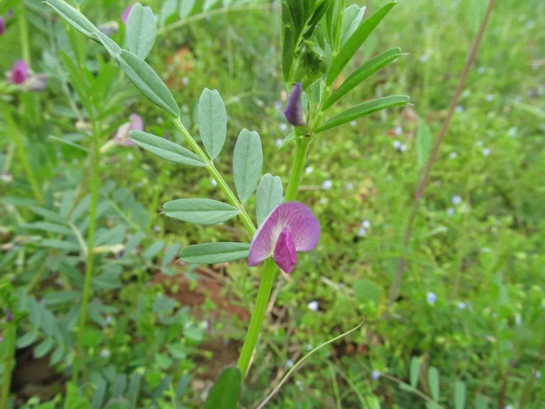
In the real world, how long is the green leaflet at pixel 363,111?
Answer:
Approx. 2.5 centimetres
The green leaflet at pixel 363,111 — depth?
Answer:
Approx. 16.5 centimetres
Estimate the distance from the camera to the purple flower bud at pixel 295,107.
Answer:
Approx. 15.2 centimetres
